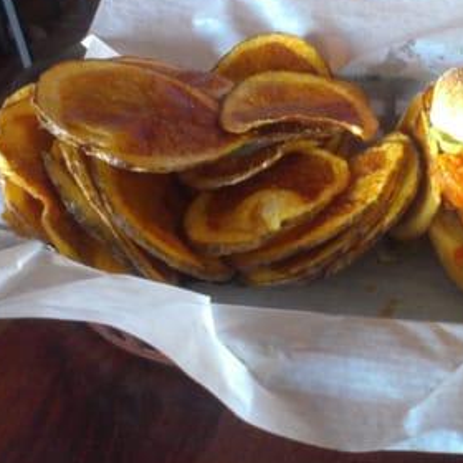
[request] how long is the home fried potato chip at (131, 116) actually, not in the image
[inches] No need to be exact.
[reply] 3 in.
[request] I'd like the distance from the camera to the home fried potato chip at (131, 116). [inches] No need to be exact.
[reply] 14 in.
